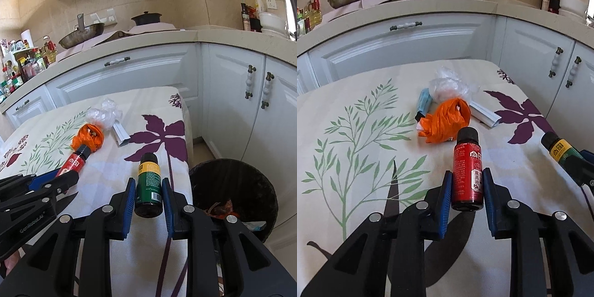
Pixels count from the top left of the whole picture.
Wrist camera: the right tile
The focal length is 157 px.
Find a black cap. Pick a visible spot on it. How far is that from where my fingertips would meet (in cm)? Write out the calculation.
Where the fingertips would meet: at (466, 177), depth ≈ 13.1 cm
Black cap: at (468, 135), depth ≈ 13.3 cm
Forward = object depth - fingertip depth = 13.3 - 13.1 = 0.2 cm
Right of the fingertips ≈ 0.1 cm
Down from the fingertips ≈ -3.5 cm
Distance = √(forward² + right² + down²) = √(0.2² + 0.1² + (-3.5)²) = 3.5 cm
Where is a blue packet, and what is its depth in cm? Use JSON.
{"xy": [423, 104], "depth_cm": 20.2}
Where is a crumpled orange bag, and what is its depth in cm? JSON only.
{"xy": [447, 123], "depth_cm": 15.2}
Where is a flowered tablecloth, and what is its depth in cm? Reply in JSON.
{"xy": [350, 169], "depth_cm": 13.7}
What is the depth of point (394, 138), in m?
0.173
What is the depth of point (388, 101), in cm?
22.3
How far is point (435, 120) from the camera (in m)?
0.154
